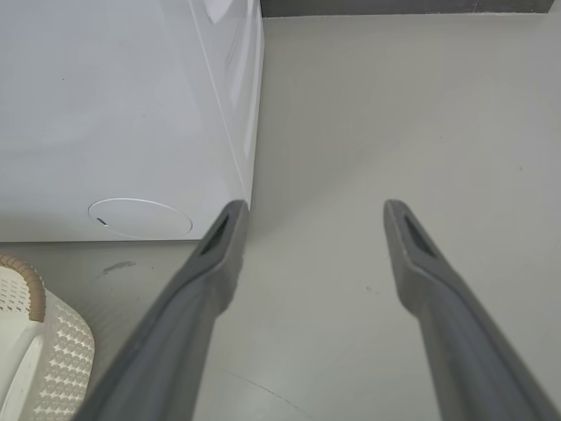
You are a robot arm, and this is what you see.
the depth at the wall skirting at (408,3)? roughly 29.1 in
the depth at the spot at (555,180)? roughly 19.8 in
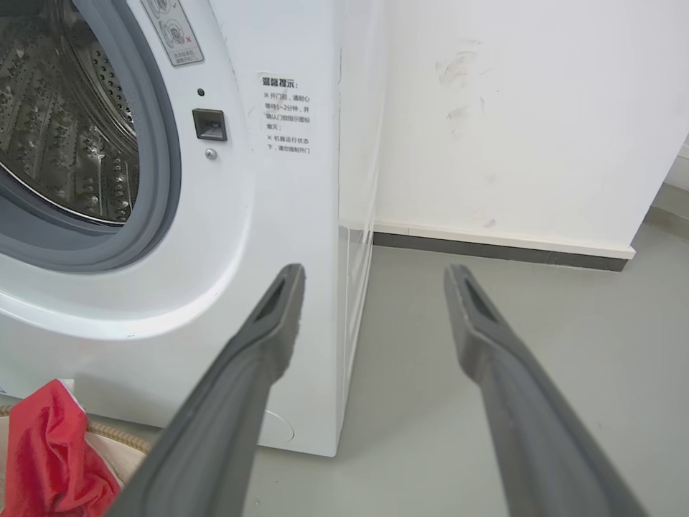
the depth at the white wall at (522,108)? roughly 29.0 in
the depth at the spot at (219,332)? roughly 14.9 in
